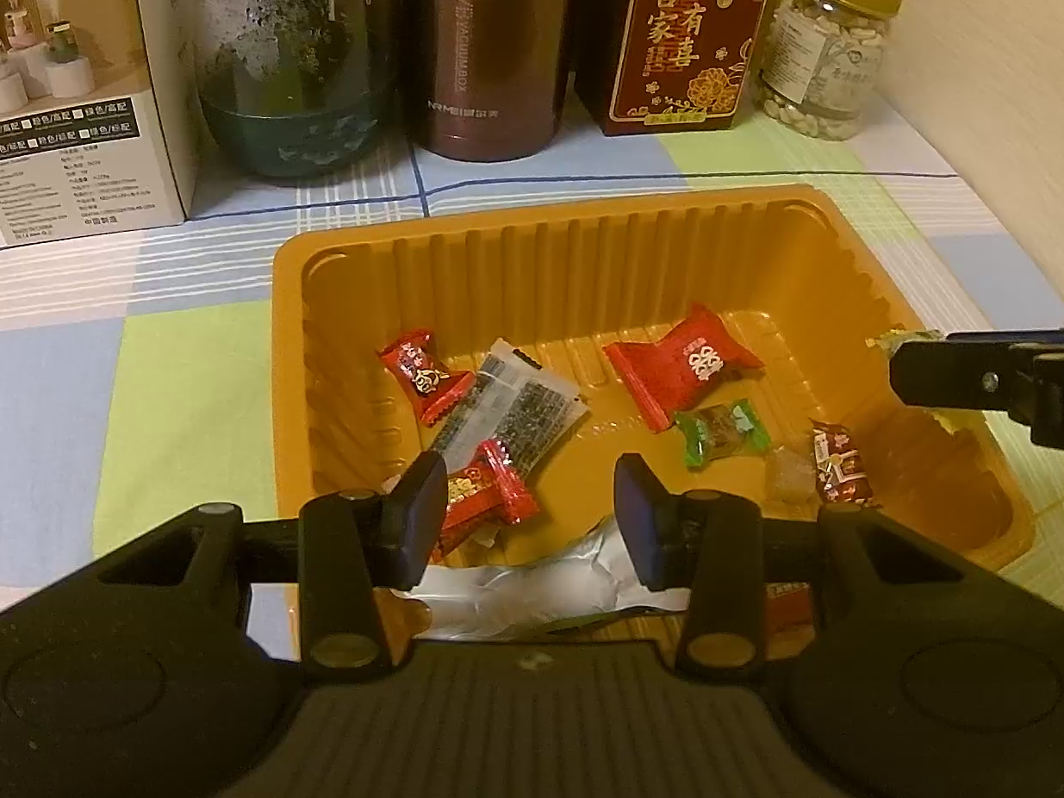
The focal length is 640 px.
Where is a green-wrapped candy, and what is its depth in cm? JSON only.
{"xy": [719, 433], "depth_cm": 26.8}
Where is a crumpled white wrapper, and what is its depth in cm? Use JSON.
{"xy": [543, 580], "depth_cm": 21.3}
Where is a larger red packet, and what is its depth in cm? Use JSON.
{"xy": [681, 364], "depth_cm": 28.1}
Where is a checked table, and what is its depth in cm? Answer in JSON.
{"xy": [77, 369], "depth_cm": 26.3}
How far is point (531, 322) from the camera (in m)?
0.30
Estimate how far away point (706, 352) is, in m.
0.28
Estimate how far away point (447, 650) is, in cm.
6.1
